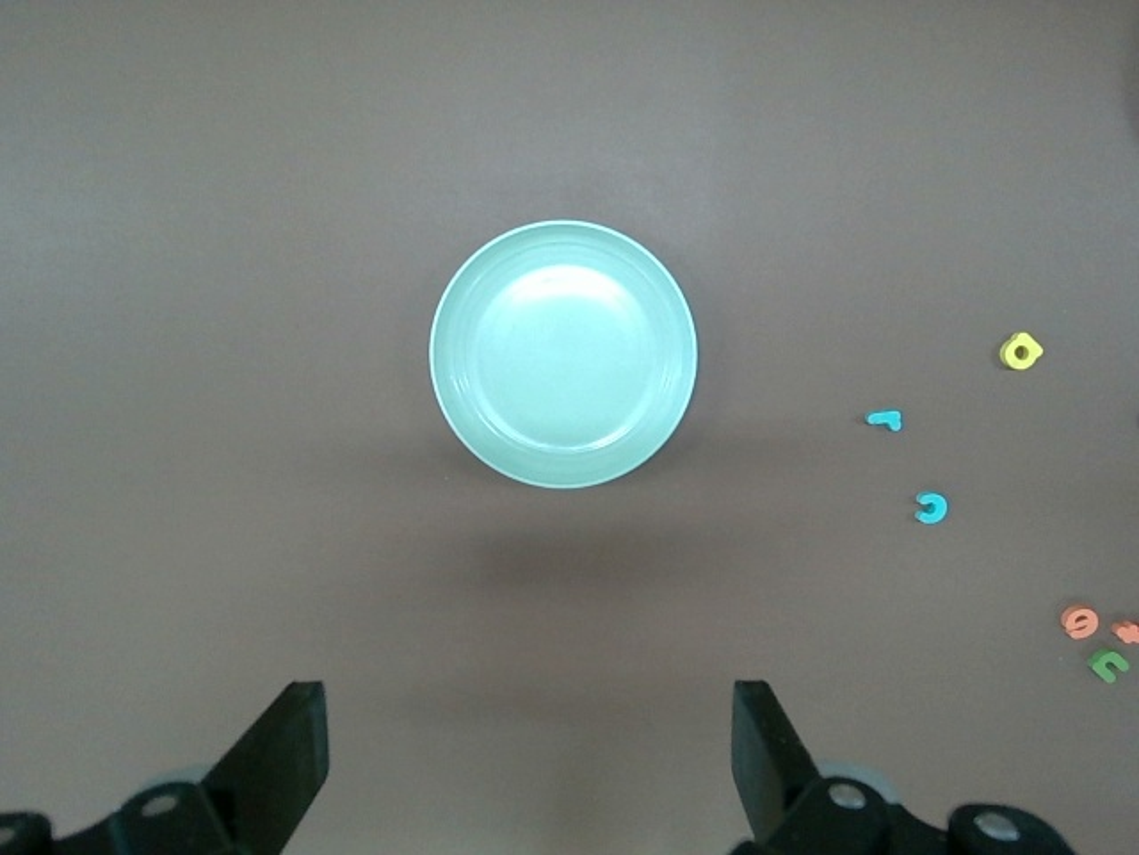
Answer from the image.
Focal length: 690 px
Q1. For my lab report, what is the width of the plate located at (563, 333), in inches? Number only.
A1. 7.8

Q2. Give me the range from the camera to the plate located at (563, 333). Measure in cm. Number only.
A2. 52.5

